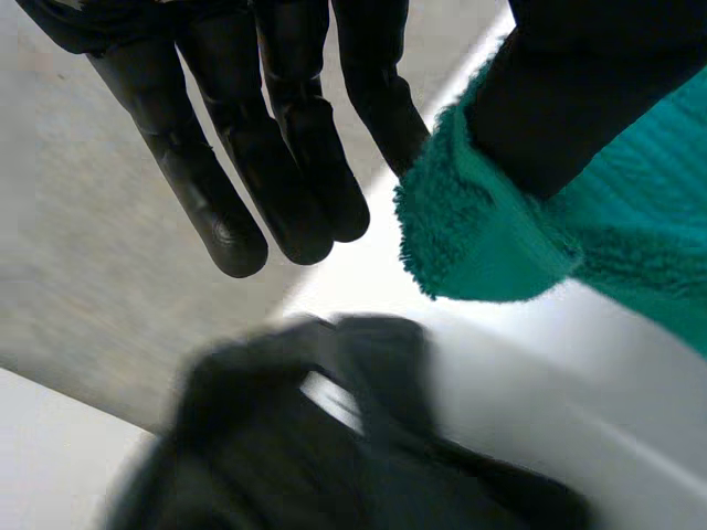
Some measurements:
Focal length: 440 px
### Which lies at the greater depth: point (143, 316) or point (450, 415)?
Point (143, 316).

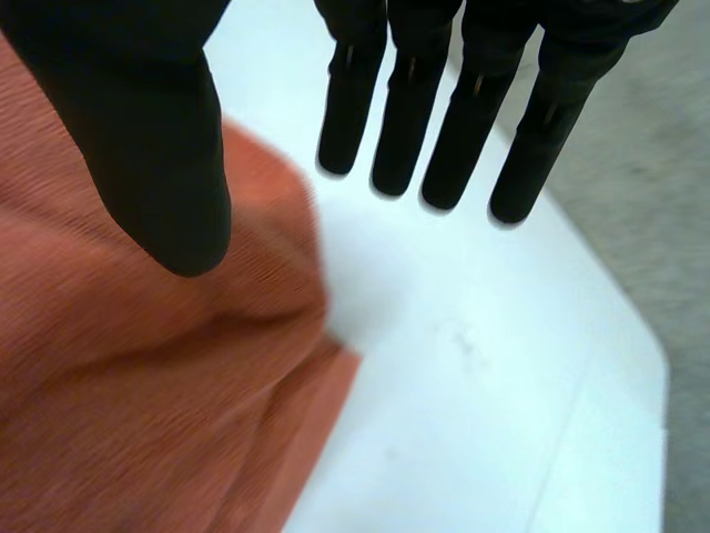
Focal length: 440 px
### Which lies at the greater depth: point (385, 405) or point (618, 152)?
Point (618, 152).

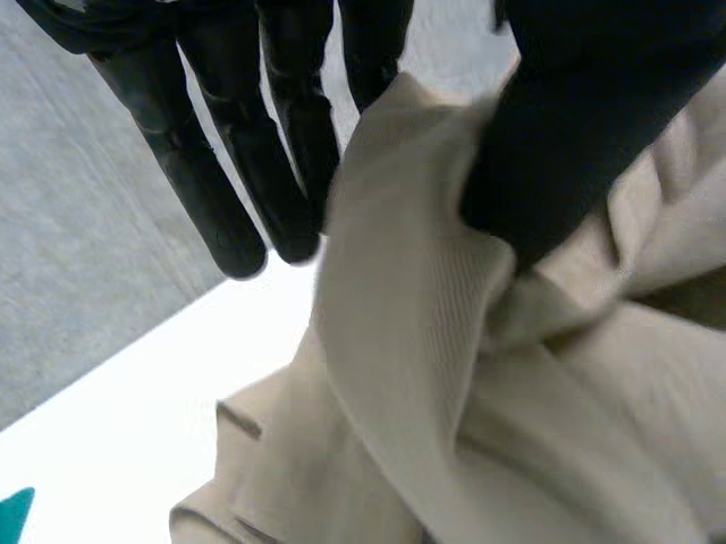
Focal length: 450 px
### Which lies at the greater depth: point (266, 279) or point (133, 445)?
Point (266, 279).

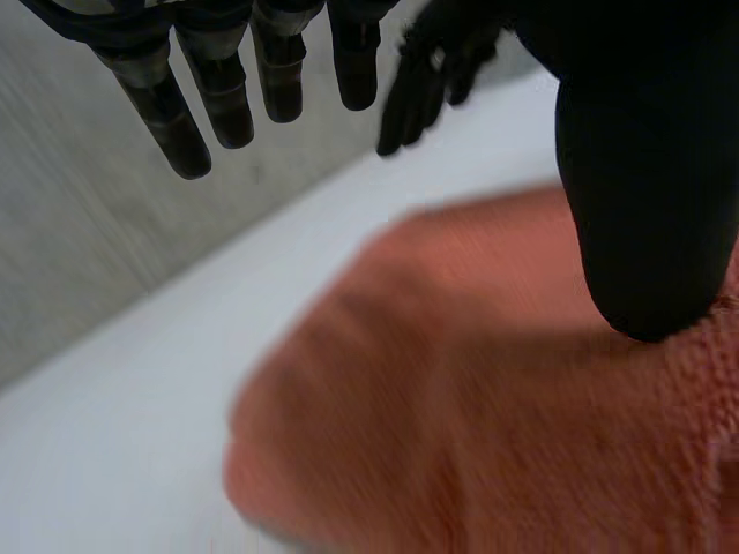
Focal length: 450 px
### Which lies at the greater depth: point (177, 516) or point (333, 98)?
Point (333, 98).

